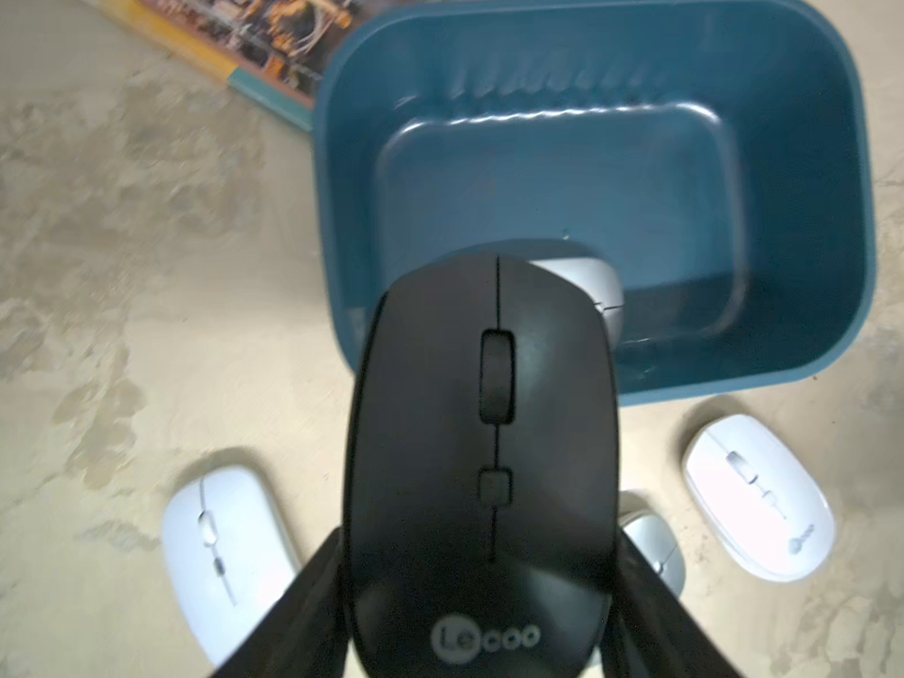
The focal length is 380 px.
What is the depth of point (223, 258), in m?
0.21
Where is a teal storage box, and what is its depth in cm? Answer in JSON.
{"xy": [860, 174], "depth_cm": 17.7}
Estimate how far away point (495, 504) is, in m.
0.07
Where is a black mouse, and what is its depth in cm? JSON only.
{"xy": [482, 445], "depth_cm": 7.0}
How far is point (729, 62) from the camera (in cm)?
19.5
